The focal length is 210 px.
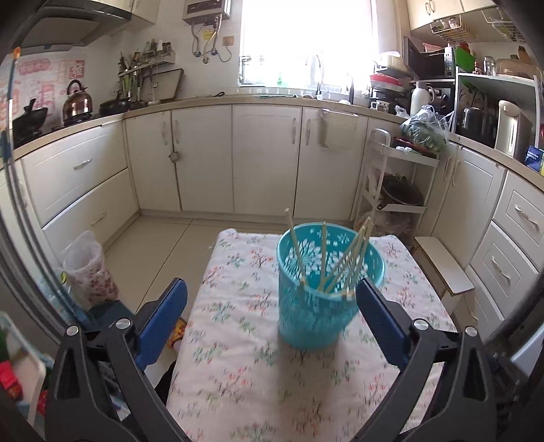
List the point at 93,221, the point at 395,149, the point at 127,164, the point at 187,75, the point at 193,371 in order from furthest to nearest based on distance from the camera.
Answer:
the point at 187,75 > the point at 127,164 > the point at 93,221 > the point at 395,149 > the point at 193,371

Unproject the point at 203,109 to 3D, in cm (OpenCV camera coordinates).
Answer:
(-36.4, -60.7, 98.4)

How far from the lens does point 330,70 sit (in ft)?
4.220

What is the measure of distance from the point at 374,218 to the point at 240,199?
0.785 metres

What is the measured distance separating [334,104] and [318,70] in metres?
0.654

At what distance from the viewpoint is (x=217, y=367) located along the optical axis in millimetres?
236

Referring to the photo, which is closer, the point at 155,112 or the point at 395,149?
the point at 395,149

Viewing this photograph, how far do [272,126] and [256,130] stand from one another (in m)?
0.086

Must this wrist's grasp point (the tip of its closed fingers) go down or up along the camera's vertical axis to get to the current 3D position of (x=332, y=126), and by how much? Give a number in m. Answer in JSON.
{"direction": "up", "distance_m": 0.480}

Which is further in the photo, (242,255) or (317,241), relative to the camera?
(242,255)

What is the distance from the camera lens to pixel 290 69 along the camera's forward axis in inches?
51.44

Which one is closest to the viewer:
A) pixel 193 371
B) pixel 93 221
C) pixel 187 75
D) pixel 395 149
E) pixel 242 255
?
pixel 193 371

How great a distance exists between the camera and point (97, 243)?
0.675 metres

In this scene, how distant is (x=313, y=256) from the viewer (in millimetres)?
304

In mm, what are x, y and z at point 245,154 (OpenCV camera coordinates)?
(-137, -367, 1116)

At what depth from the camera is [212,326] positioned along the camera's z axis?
11.69 inches

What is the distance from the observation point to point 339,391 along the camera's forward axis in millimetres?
206

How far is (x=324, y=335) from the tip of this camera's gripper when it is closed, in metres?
0.164

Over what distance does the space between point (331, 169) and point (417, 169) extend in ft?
1.818

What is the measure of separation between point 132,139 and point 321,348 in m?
1.436

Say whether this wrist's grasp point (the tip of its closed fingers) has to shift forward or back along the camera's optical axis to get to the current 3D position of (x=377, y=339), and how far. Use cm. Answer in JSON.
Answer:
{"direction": "back", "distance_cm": 5.3}

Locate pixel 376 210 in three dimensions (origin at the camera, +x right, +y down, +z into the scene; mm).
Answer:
(530, -50, 953)

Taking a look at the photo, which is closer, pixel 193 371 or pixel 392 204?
pixel 193 371

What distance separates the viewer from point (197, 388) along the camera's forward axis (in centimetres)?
20.1

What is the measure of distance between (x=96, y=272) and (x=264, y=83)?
5.372 feet

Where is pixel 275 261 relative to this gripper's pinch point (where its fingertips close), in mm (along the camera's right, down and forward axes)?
(10, 53, 313)

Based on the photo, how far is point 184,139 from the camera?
107.3 centimetres
